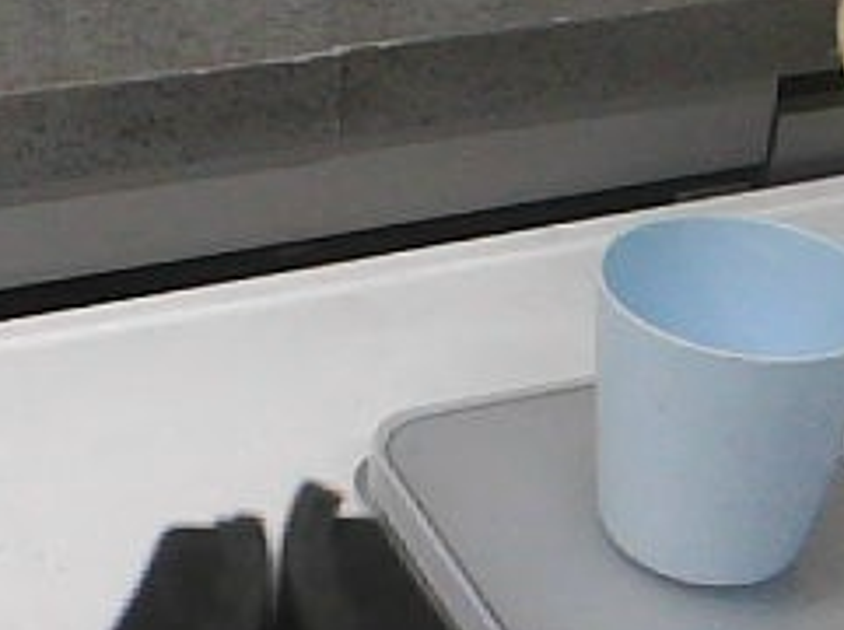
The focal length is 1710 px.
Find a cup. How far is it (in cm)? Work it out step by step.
Pixel: (737, 323)
Endpoints: (742, 218), (742, 582)
Apparent size = 582 − 218 = 364 px
Actual size ≈ 10.1 cm
Depth = focal length × actual size / apparent size = 1710 × 10.1 / 364 = 47.4 cm
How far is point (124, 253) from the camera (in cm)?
67.5
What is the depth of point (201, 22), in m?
0.681
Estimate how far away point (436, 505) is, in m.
0.506
